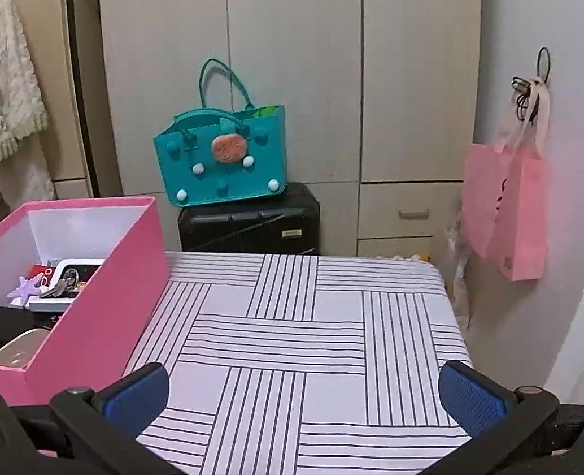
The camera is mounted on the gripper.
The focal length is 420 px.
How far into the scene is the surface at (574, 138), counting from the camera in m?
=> about 0.684 meters
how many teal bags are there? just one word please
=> one
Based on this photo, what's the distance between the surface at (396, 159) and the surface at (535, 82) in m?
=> about 0.510 meters
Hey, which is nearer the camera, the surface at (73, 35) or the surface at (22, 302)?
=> the surface at (22, 302)
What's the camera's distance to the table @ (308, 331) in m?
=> about 0.438 meters
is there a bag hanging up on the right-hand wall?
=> yes, a pink one
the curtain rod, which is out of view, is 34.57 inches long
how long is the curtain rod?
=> 34.57 inches
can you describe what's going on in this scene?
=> a table with a white, black-lined top sits in a room with pale cabinets behind it, and a gripper's two fingers poke in at the bottom. a pink-sided box holding assorted small things is on the left, and a teal bag sits on a black case at the back. a pink bag hangs from a hook on the wall at the right.
